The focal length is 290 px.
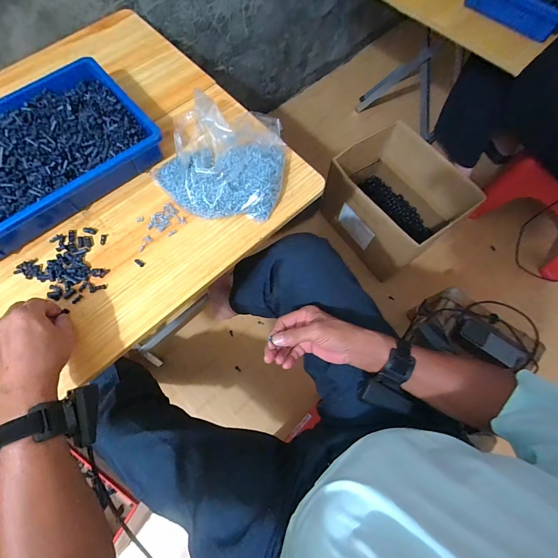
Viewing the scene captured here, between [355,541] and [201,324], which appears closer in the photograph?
[355,541]

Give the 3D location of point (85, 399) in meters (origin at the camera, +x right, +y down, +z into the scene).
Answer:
(-0.241, 0.150, 0.363)

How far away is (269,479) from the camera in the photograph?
1.523ft

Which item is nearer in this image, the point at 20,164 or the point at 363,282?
the point at 20,164

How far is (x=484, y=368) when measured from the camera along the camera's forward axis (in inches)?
15.48

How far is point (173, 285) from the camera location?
17.79 inches

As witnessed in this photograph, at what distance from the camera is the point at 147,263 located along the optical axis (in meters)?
0.462

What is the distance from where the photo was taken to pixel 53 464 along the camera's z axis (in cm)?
29.7

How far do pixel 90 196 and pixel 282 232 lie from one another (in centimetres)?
79.2

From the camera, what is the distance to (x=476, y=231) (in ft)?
3.301

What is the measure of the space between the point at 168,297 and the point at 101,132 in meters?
0.303

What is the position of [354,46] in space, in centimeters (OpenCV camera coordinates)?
(33.6, -103.3, 129.9)

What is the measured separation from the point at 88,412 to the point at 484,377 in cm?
51.0

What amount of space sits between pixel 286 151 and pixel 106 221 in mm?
334

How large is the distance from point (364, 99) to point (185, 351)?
1231 millimetres

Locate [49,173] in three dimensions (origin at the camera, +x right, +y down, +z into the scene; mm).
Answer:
(-364, -166, 463)

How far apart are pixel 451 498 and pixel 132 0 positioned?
103.1cm

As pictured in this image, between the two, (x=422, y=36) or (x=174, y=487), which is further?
(x=422, y=36)

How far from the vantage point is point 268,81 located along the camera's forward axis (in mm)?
1119

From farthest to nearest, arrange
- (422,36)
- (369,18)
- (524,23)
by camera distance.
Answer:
1. (369,18)
2. (422,36)
3. (524,23)

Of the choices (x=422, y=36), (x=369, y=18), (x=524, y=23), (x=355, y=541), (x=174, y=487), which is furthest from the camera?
(x=369, y=18)

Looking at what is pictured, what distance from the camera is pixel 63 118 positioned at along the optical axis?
1.604ft

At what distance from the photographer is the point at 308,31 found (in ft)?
3.564
